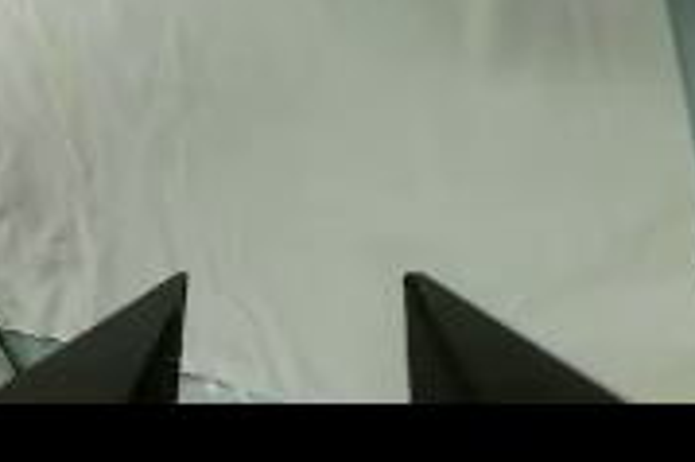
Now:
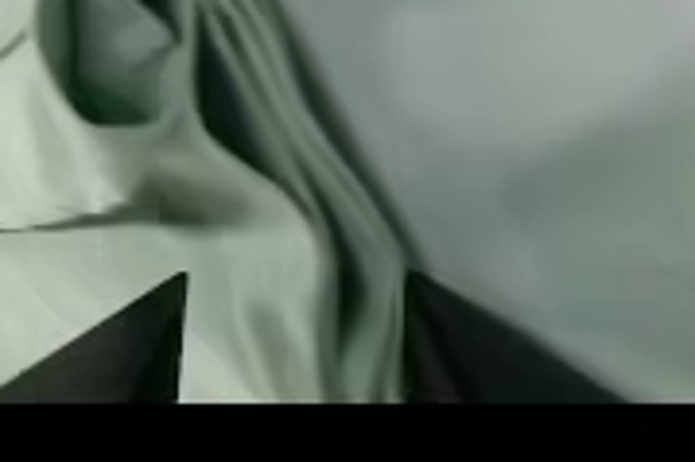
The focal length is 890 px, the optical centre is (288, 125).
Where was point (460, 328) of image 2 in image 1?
on the gripper
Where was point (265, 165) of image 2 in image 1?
out of view
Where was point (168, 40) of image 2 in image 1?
out of view
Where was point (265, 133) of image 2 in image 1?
out of view
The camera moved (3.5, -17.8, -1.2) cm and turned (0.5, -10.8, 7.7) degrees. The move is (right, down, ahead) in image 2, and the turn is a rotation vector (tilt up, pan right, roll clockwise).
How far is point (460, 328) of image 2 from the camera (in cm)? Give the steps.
In image 1: it moves with the camera, so can't triangulate
Estimated depth: about 16.2 cm
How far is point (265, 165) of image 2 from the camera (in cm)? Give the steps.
In image 1: out of view, so can't triangulate
Estimated depth: about 18.6 cm
